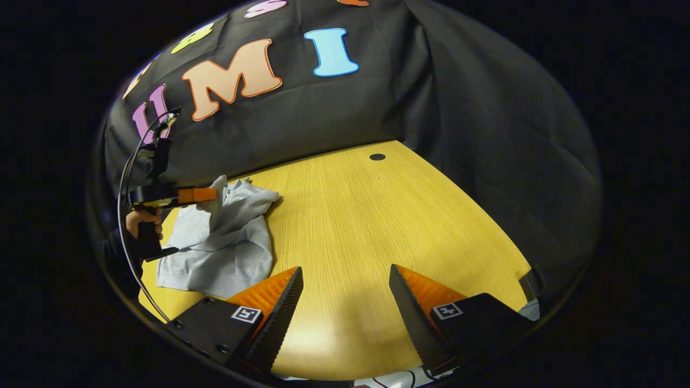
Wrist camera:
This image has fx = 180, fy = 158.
sweatshirt position in the image	column 221, row 243
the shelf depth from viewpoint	shelf not found
